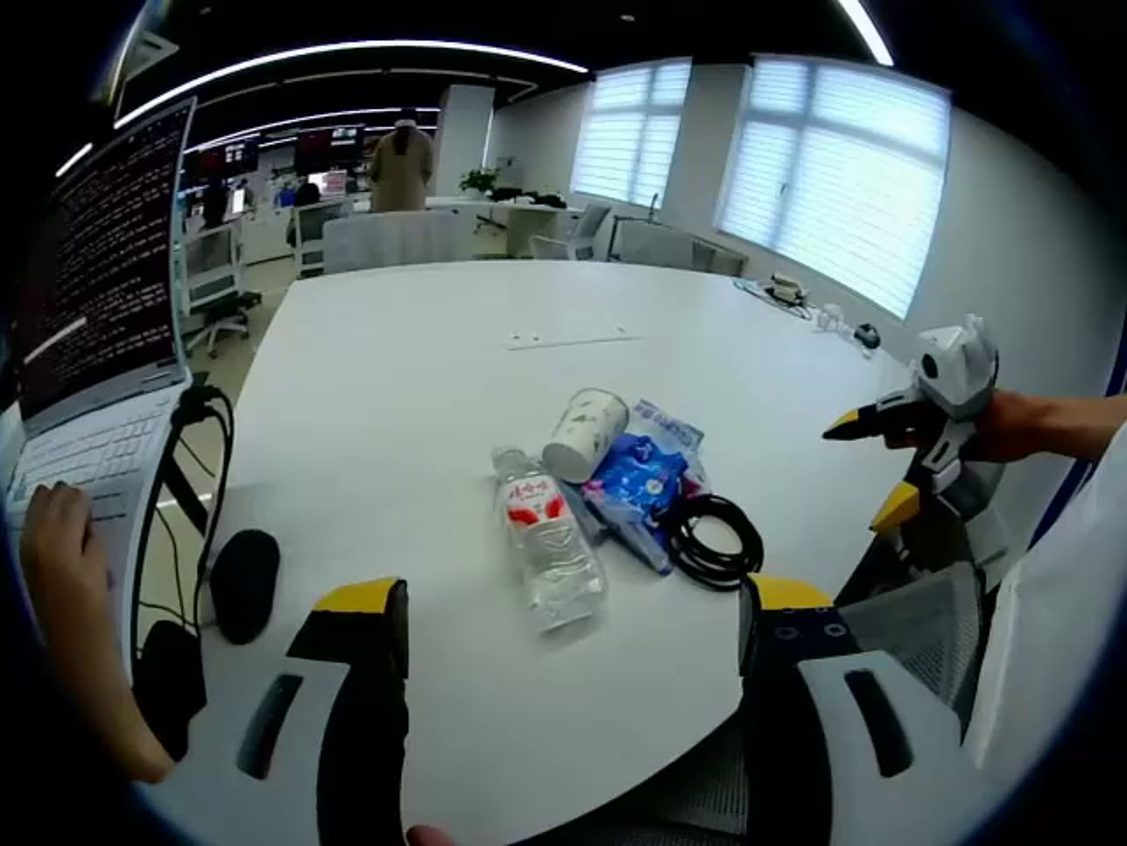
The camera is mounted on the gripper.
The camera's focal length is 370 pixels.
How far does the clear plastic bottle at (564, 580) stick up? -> It stands 2.1 inches high.
